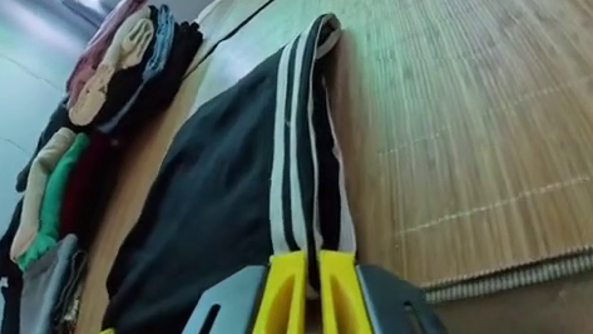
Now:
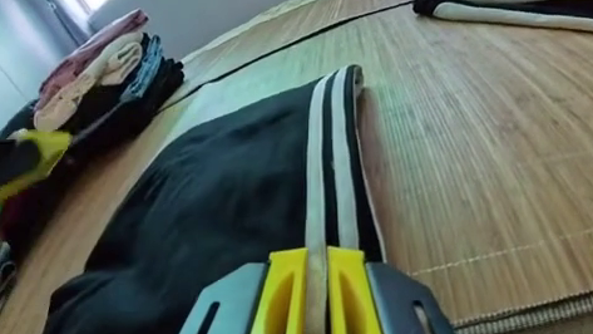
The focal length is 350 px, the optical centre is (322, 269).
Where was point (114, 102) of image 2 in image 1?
[138, 81]
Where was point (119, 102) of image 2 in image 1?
[143, 80]
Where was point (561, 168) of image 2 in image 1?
[534, 109]
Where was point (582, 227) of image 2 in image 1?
[545, 182]
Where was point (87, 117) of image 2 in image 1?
[117, 102]
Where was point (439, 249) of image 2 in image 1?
[400, 213]
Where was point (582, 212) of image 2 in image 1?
[549, 163]
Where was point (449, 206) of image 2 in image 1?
[415, 166]
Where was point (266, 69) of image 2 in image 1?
[272, 17]
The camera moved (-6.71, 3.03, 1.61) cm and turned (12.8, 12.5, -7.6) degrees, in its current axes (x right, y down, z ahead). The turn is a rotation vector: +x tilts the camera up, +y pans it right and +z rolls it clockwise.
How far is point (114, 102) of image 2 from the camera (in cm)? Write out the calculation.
Same point in image 1: (138, 81)
Lens distortion: too large to triangulate
Depth by eye ≈ 76.5 cm
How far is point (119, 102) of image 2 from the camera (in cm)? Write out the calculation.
Same point in image 1: (143, 80)
Lens distortion: too large to triangulate
Depth by eye ≈ 76.2 cm
